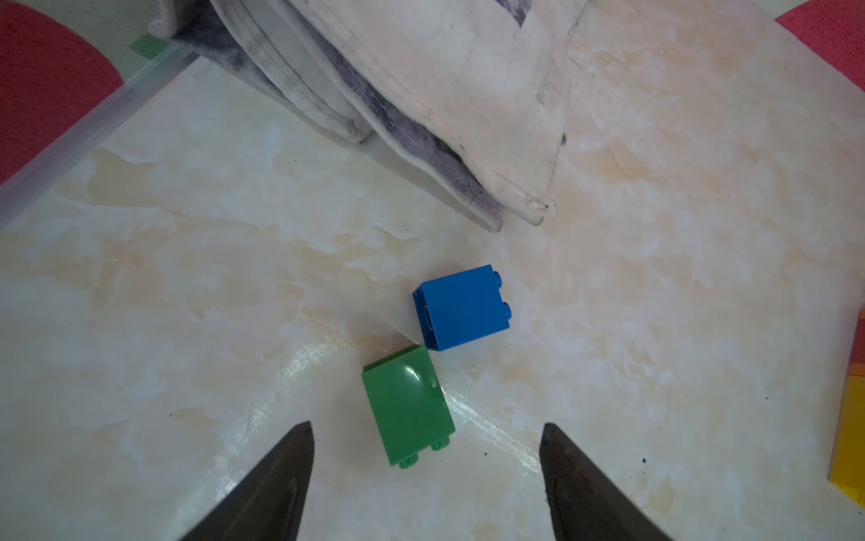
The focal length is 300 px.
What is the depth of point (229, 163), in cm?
17.5
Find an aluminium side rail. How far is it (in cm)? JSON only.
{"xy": [93, 126], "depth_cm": 16.6}
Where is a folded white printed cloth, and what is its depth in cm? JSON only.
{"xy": [421, 93], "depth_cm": 15.0}
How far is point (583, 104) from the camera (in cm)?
23.4
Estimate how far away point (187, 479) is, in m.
0.142
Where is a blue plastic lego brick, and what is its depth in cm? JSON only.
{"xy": [461, 314], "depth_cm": 15.0}
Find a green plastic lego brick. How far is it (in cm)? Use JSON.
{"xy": [408, 412], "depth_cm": 13.5}
